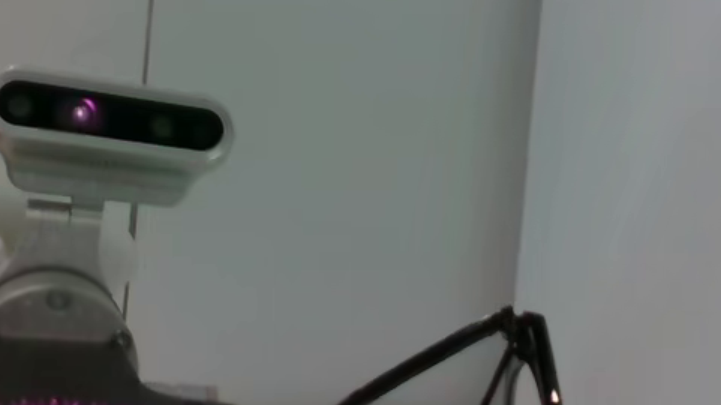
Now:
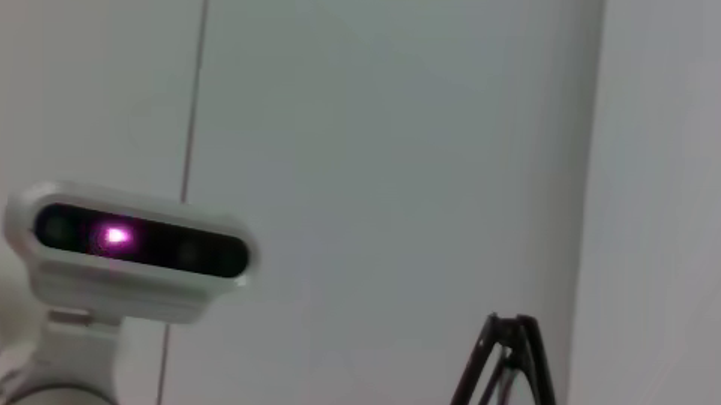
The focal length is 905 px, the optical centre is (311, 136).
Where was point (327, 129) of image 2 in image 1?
[284, 65]
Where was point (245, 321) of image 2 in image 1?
[207, 253]
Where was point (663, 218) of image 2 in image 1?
[605, 144]
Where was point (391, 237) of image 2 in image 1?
[348, 170]
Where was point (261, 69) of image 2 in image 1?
[218, 6]
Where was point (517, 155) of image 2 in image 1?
[469, 88]
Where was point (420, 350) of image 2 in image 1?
[376, 277]
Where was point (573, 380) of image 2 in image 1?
[521, 301]
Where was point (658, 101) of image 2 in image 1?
[602, 32]
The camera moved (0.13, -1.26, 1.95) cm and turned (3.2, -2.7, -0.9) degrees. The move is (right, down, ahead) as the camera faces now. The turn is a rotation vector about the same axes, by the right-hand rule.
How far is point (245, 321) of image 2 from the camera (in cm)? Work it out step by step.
In image 1: (207, 253)
Lens distortion: small
Corrected for the turn = (207, 253) rotated by (-3.2, 2.7, 0.9) degrees = (247, 303)
Parallax in y = 303 - 321 = -18 px
Pixels from centre = 303 - 136 = 167 px
Depth = (focal length * move down - pixels from centre * move ahead) / parallax = (905 * (-1.26) - 167 * 1.95) / (-18) = (-1140.3 - 325.65) / (-18) = -1465.95 / (-18) = 81.4 cm
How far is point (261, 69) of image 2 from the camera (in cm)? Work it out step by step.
In image 1: (218, 6)
Lens distortion: small
Corrected for the turn = (218, 6) rotated by (-3.2, 2.7, 0.9) degrees = (263, 57)
Parallax in y = 57 - 69 = -12 px
Pixels from centre = 57 - 136 = -79 px
Depth = (focal length * move down - pixels from centre * move ahead) / parallax = (905 * (-1.26) - (-79) * 1.95) / (-12) = (-1140.3 - (-154.05)) / (-12) = -986.25 / (-12) = 82.2 cm
